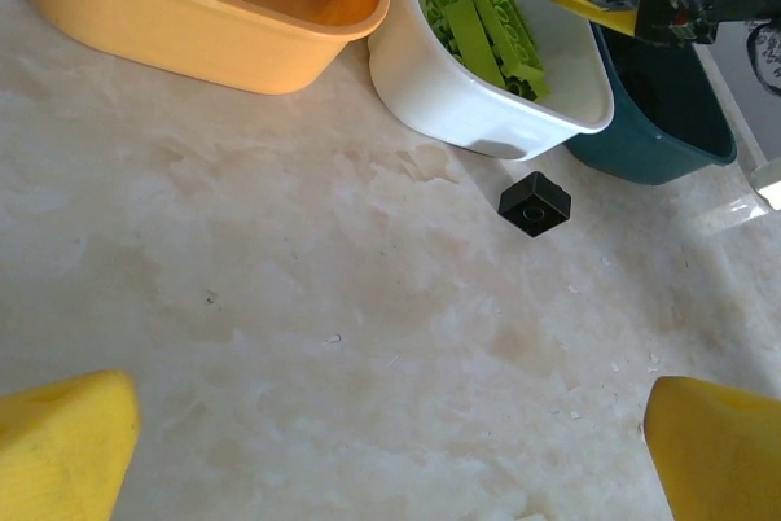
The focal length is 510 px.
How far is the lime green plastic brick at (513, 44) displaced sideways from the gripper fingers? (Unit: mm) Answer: 80 mm right.
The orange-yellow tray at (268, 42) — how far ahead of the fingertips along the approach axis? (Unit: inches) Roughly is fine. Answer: Roughly 6 in.
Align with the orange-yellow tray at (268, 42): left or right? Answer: Left.
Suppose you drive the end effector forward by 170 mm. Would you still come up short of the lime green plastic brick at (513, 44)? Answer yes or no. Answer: Yes.
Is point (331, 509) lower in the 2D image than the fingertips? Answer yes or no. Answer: Yes.
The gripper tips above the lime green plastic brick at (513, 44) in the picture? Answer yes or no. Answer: No.
